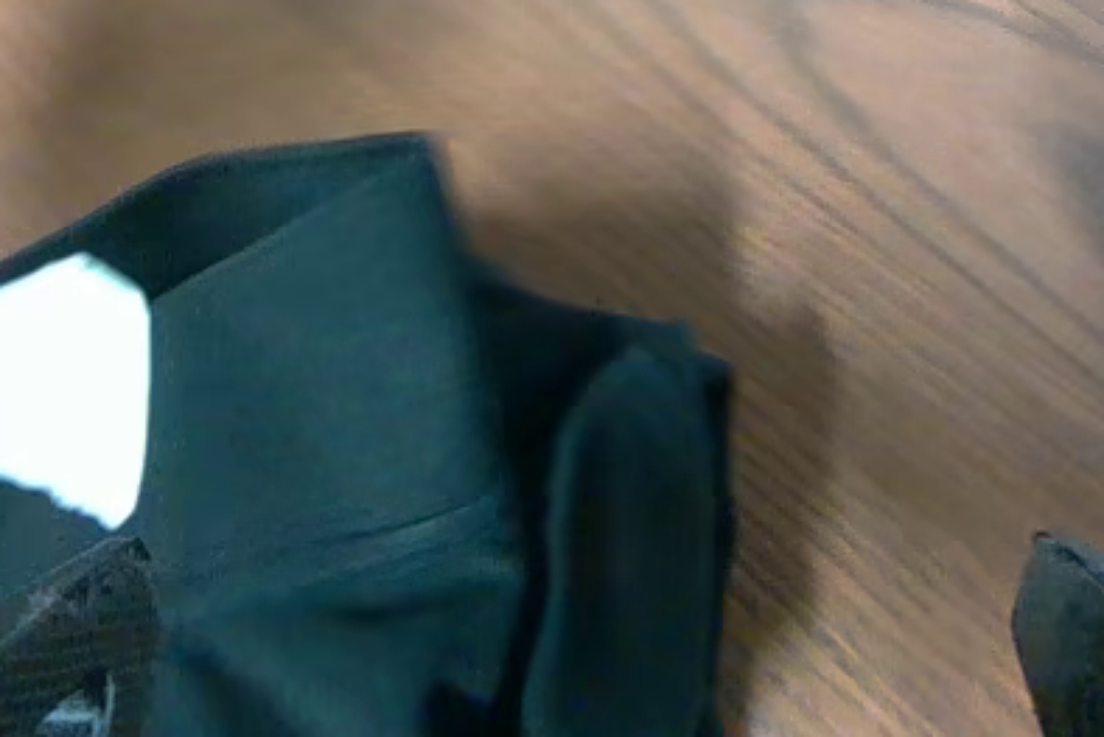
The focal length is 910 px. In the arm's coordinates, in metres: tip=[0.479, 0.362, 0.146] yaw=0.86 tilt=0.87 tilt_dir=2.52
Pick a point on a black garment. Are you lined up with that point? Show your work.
Black garment: pixel (430, 519)
Spot straight below the gripper: (624, 651)
Error right in the image ≈ -0.032 m
Error up in the image ≈ 0.020 m
Image right, in the arm's axes = (cos(yaw), sin(yaw)) = (cos(0.86), sin(0.86)) = (0.652, 0.758)
Image up, in the arm's axes = (-sin(yaw), cos(yaw)) = (-0.758, 0.652)
Move = error right × image right + error up × image up = -0.032 × (0.652, 0.758) + 0.020 × (-0.758, 0.652) = (-0.036, -0.011) m
Goal = tip + move = (0.479, 0.362) + (-0.036, -0.011) = (0.443, 0.351) m
Length of the move = √((-0.036)² + (-0.011)²) = 0.038 m
Lined up (within 0.02 m)? 0.038 ≥ 0.02, so no
